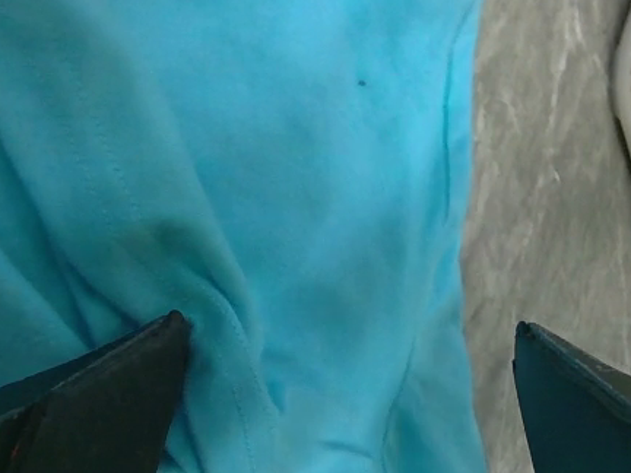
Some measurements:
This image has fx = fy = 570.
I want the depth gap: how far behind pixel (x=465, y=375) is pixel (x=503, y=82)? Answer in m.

0.037 metres.

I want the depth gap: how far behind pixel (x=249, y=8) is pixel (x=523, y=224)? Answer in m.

0.128 metres.

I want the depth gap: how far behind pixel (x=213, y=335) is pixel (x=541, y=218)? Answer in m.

0.153 metres.

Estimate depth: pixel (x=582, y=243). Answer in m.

0.346 metres.

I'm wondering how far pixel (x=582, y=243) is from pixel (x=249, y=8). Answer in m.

0.267 metres.

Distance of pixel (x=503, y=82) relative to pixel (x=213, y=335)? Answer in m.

0.197 metres.

